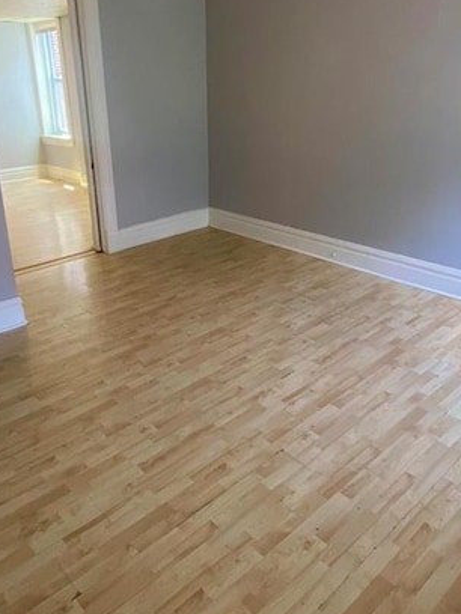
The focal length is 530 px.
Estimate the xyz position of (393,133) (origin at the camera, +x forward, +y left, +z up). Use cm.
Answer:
(355, -110, 120)

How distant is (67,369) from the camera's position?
110 inches

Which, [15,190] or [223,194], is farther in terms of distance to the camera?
[15,190]

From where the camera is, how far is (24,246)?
4729 millimetres

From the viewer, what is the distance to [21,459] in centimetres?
217

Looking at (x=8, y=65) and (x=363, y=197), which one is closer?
(x=363, y=197)

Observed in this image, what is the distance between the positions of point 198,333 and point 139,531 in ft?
4.68

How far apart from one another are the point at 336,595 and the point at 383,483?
0.51 meters

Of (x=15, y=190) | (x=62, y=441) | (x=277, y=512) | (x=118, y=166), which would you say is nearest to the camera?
(x=277, y=512)

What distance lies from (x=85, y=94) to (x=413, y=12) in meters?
2.44

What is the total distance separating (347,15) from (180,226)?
89.6 inches

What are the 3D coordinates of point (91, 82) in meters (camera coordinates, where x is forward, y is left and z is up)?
(3.95, 1.10, 1.78)

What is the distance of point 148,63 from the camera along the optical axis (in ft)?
13.8

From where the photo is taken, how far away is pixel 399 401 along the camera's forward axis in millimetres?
2510

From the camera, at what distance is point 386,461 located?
216 cm

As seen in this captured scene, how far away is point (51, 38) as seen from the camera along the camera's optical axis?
277 inches

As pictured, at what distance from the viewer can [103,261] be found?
434 centimetres

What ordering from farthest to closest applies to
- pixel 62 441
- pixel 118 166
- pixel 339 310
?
1. pixel 118 166
2. pixel 339 310
3. pixel 62 441

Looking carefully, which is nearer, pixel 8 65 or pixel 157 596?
pixel 157 596

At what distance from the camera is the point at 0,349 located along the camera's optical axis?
3006mm

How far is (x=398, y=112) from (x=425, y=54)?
0.38 metres

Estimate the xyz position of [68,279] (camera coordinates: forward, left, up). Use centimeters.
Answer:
(398, 124, 24)

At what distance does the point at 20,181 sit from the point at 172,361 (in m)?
5.81
